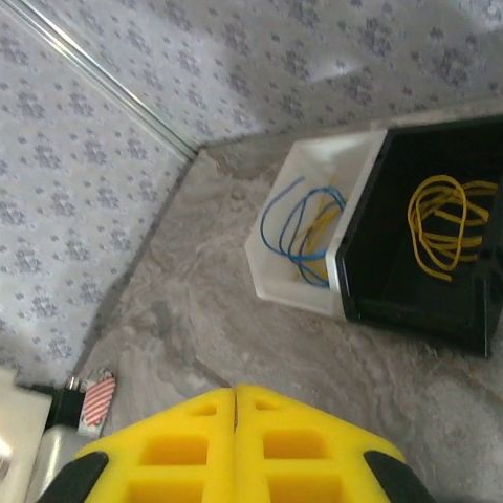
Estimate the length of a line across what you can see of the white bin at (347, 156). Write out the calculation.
Actual size ≈ 18.3 cm
Edge pixels: (288, 305), (327, 138)
Size in pixels = √((327 − 288)² + (305 − 138)²) = 171 px
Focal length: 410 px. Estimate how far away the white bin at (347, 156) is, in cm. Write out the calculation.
Distance from the camera = focal length × actual size / size in pixels = 410 × 18.3 / 171 = 43.9 cm
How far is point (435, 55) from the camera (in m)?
0.430
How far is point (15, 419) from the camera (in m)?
0.127
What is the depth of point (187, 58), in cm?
62.0
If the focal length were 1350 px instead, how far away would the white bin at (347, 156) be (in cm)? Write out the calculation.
Distance from the camera = focal length × actual size / size in pixels = 1350 × 18.3 / 171 = 144.5 cm
